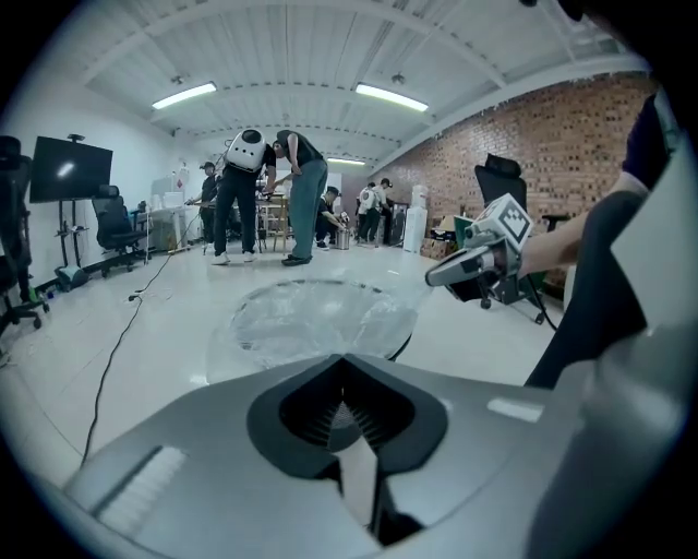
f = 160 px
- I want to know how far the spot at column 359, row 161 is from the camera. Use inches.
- 181 in, roughly.
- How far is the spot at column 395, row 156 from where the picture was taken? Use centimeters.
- The camera is 388 cm from the spot at column 395, row 156.
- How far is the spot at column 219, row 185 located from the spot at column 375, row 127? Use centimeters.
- Close to 382 cm.
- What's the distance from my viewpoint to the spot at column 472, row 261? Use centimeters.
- Roughly 21 cm from the viewpoint.
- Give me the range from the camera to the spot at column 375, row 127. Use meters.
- I'd estimate 3.09 m.
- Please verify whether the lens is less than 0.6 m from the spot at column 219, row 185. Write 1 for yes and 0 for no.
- 0
